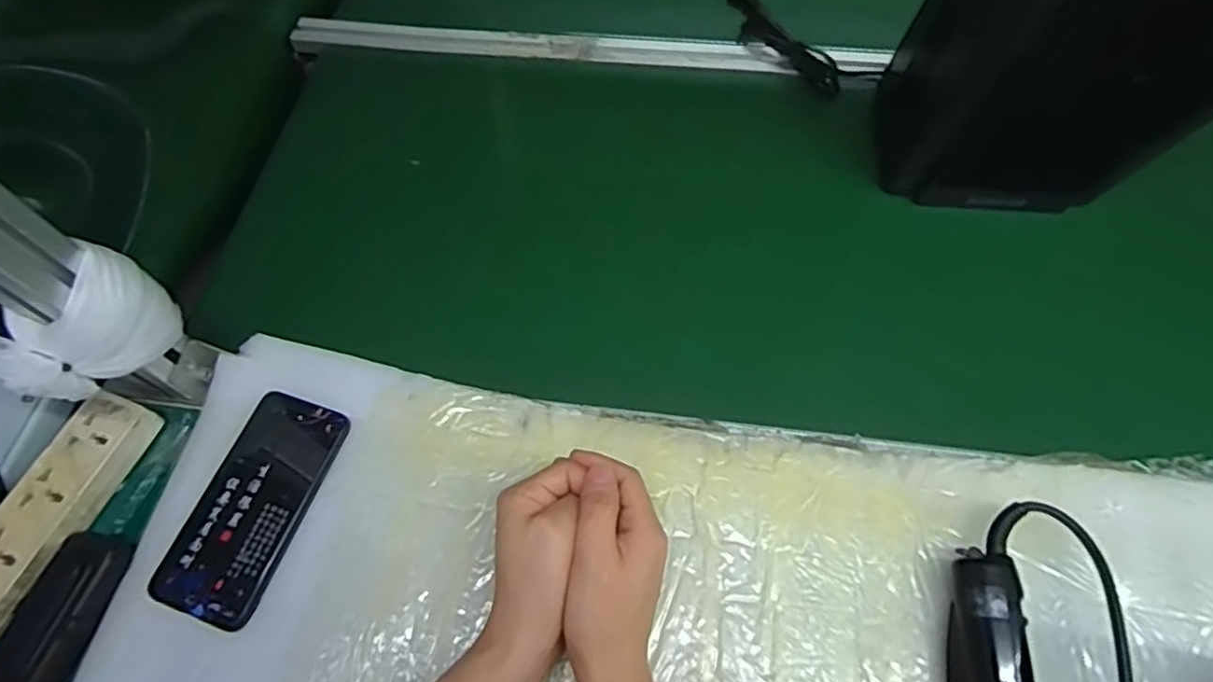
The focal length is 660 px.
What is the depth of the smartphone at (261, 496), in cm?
48.6
